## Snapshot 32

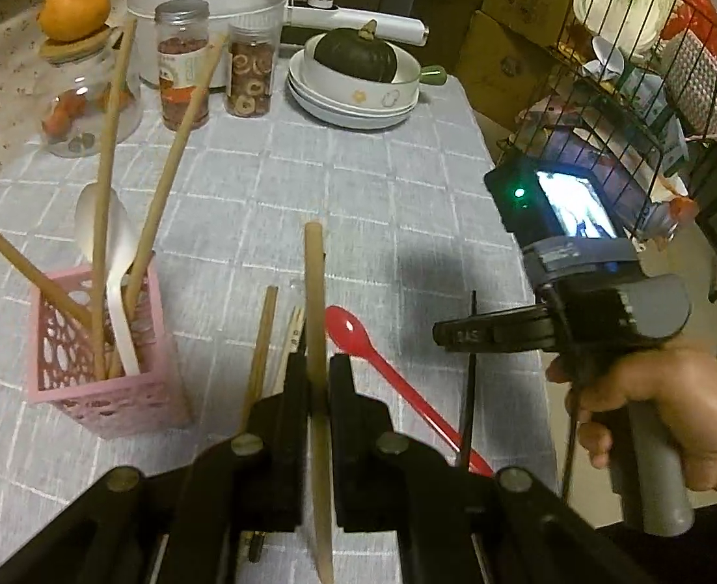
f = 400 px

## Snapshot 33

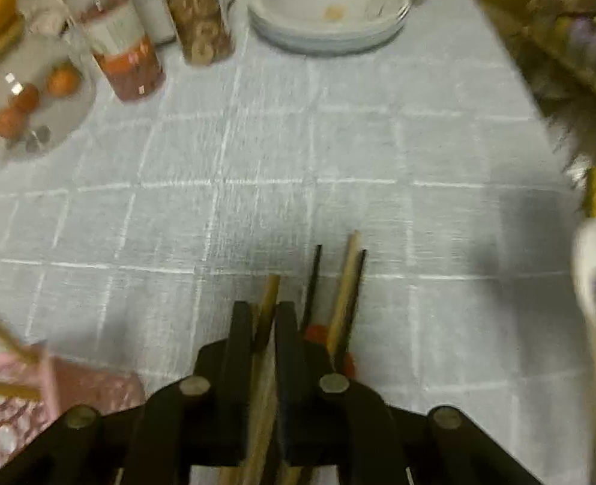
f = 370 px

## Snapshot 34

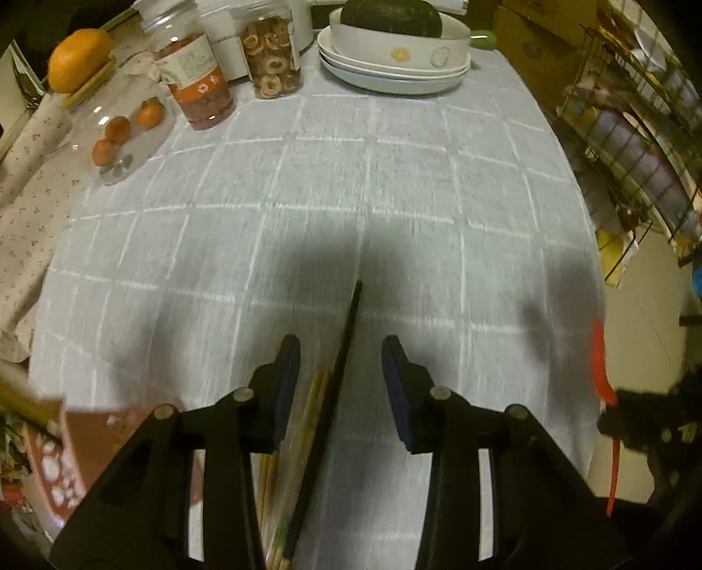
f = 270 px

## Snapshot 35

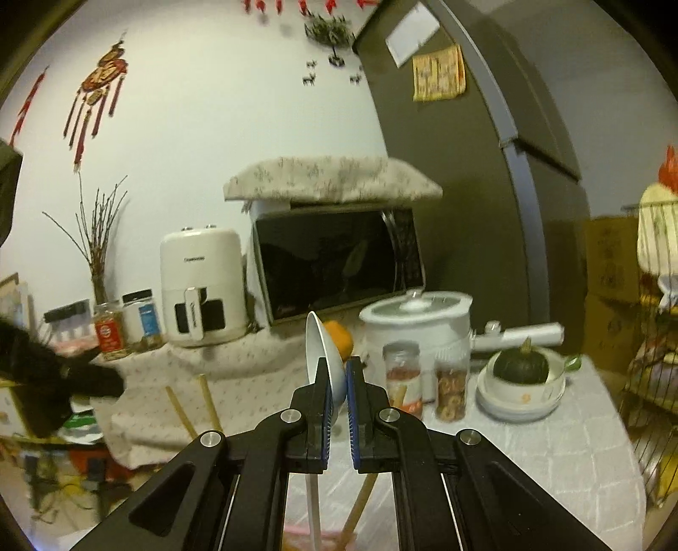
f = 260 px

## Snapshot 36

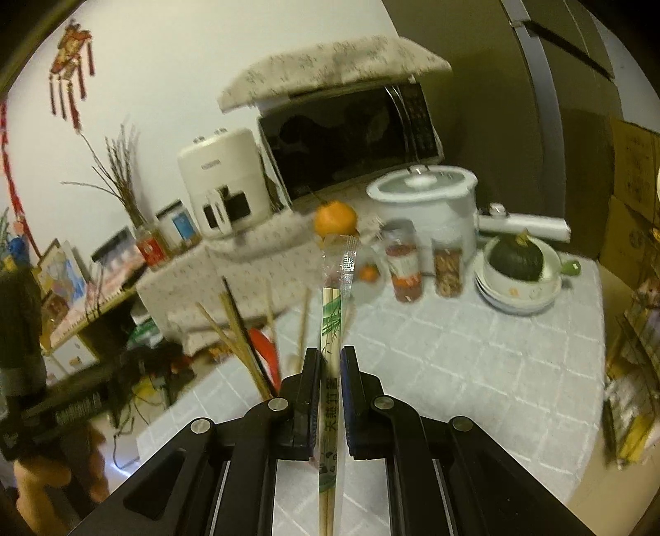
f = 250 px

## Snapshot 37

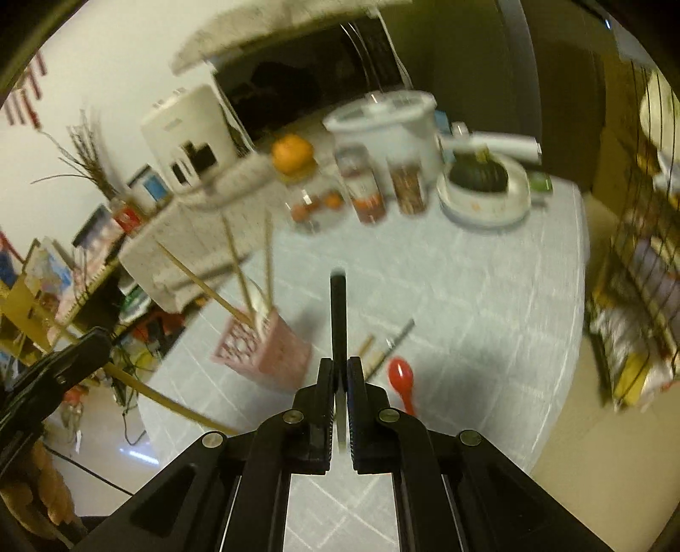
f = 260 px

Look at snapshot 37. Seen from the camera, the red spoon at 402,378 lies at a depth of 287 millimetres.
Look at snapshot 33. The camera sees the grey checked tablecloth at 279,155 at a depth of 282 millimetres.
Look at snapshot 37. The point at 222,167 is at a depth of 607 millimetres.
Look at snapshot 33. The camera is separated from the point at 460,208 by 253 millimetres.
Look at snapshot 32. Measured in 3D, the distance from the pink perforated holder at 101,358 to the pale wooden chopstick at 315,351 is 167 millimetres.
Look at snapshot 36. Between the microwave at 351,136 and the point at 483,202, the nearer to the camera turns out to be the microwave at 351,136.
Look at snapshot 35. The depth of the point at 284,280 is 584 millimetres.
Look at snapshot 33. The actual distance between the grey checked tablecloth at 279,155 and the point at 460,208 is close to 144 millimetres.
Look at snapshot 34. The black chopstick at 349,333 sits 155 millimetres from the camera.
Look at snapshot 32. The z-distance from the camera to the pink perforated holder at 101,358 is 202 millimetres.
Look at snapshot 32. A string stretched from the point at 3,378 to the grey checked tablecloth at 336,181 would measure 364 millimetres.
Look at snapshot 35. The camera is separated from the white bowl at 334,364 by 120 millimetres.
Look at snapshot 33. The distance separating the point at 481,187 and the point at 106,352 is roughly 299 millimetres.
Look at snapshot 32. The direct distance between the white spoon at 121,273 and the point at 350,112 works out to 335 millimetres.
